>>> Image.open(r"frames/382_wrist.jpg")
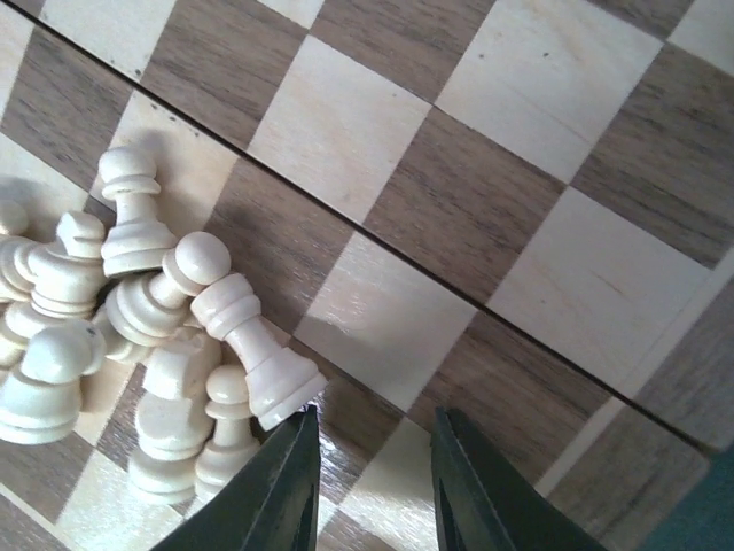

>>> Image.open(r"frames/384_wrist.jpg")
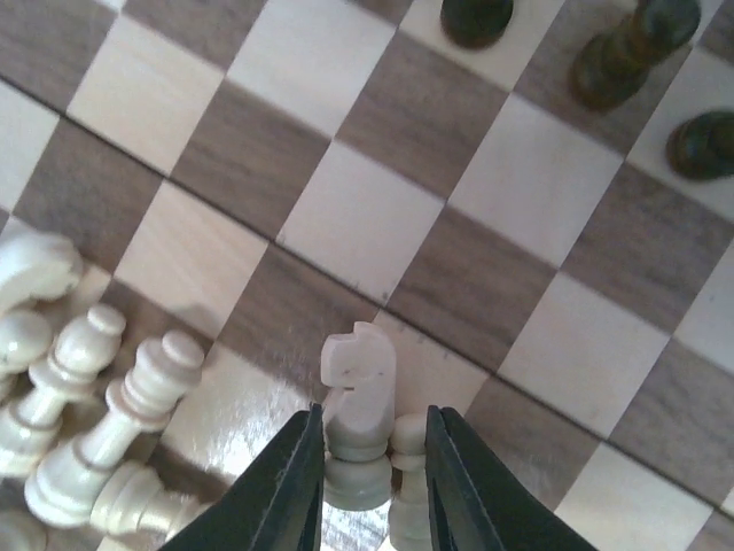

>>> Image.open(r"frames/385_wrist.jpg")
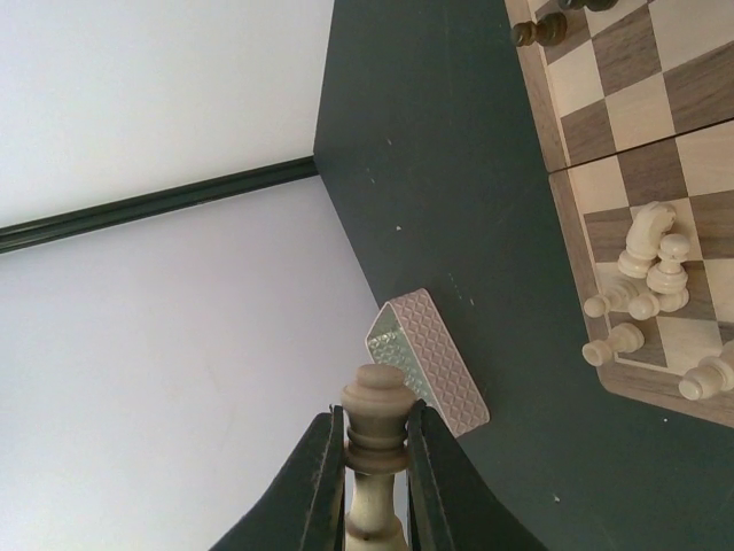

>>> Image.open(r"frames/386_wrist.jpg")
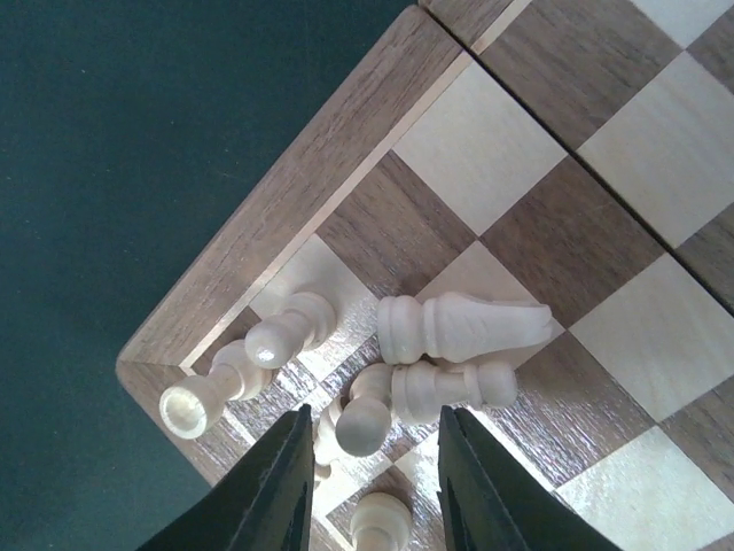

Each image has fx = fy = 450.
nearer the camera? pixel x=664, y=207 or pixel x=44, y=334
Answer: pixel x=664, y=207
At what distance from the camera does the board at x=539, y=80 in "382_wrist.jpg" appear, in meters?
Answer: 0.085 meters
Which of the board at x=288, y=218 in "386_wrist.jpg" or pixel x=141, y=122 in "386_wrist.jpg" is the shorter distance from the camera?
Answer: the board at x=288, y=218 in "386_wrist.jpg"
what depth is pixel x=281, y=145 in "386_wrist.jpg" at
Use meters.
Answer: 0.145 meters
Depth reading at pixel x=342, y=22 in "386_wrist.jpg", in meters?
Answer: 0.134 meters
